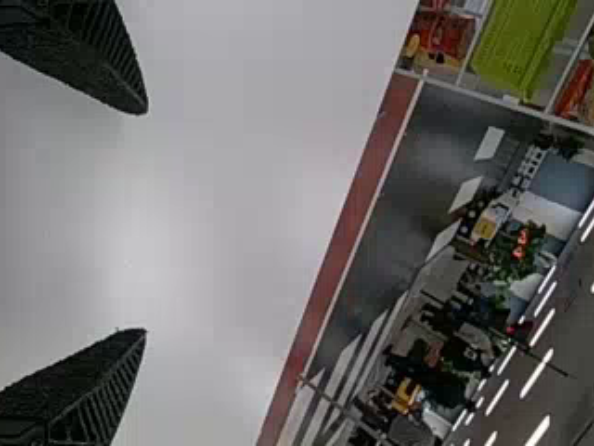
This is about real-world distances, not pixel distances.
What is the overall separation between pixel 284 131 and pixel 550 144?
34.390ft

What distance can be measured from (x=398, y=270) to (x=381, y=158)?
7.668ft

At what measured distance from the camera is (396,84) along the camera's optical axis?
244.8 cm

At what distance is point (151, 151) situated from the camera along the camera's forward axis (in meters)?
0.246

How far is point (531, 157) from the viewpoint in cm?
900.9

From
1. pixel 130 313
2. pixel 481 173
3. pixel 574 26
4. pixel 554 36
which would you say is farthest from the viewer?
pixel 481 173

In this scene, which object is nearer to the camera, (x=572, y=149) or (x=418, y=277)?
(x=418, y=277)

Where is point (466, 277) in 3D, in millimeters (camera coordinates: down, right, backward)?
(1155, 3587, -8351)

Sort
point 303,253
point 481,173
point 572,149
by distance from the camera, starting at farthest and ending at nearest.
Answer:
1. point 572,149
2. point 481,173
3. point 303,253

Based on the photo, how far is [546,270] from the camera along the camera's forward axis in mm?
8700

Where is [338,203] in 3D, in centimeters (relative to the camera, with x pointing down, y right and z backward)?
(-2.5, 5.3, -51.1)

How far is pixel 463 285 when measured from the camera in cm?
837.4

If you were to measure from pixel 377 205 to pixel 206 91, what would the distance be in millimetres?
2969

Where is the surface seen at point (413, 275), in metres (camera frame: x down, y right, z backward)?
(0.762, 1.676, -5.747)

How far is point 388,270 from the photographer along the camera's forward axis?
440.3cm

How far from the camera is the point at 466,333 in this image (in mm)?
7099

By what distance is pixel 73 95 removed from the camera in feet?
0.639

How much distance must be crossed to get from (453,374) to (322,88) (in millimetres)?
7560

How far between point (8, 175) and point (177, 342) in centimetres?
21.9

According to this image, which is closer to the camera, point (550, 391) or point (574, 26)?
point (574, 26)

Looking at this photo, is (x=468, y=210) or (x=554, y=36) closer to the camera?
(x=554, y=36)

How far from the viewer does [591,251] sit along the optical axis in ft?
26.089

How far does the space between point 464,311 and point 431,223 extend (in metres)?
2.876
